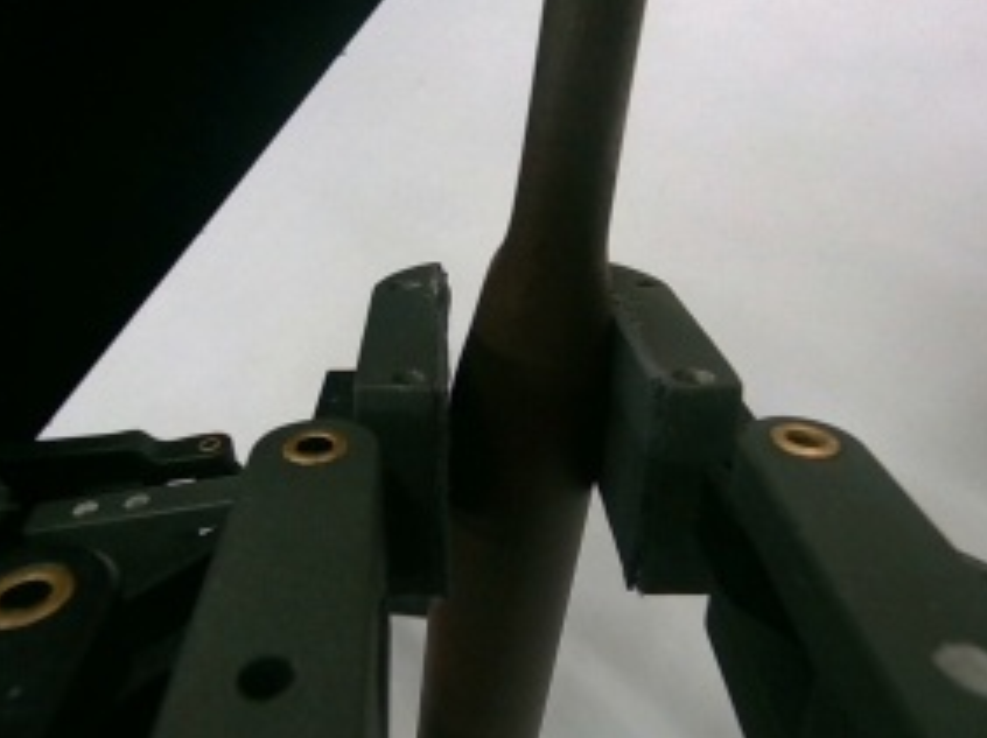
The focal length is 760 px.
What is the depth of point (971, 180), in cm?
20.7
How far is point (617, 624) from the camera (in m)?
0.20
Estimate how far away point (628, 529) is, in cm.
8.3
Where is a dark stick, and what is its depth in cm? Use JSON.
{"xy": [530, 372], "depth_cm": 8.8}
